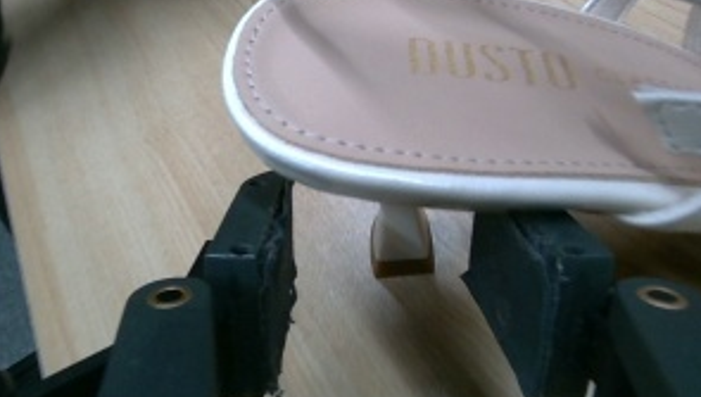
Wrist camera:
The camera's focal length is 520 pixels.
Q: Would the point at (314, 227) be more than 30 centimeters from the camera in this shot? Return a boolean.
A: False
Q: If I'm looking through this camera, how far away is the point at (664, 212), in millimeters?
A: 87 millimeters
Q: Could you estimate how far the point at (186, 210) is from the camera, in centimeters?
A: 16 centimeters
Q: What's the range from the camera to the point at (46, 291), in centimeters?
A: 15 centimeters
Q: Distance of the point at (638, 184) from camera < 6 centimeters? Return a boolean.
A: False
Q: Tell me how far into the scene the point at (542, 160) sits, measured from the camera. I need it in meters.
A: 0.08 meters
